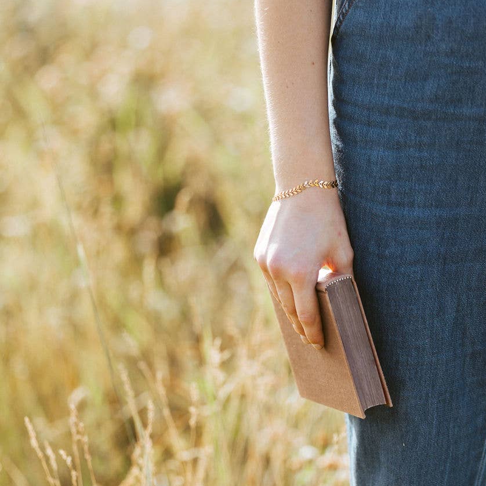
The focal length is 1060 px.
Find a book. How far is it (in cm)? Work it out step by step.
Location: (339, 351)
Endpoints: (320, 269), (355, 416)
Size in the image = √((355 − 320)² + (416 − 269)²) = 151 px
True size ≈ 14.1 cm
Depth = focal length × true size / size in the image = 1060 × 14.1 / 151 = 99.0 cm
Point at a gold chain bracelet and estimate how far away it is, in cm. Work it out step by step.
Location: (304, 187)
Endpoints: (272, 196), (336, 180)
Size in the image = √((336 − 272)² + (196 − 180)²) = 66 px
True size ≈ 6.1 cm
Depth = focal length × true size / size in the image = 1060 × 6.1 / 66 = 98.0 cm
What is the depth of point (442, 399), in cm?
101.7
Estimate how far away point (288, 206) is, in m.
0.986
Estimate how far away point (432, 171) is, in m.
0.962
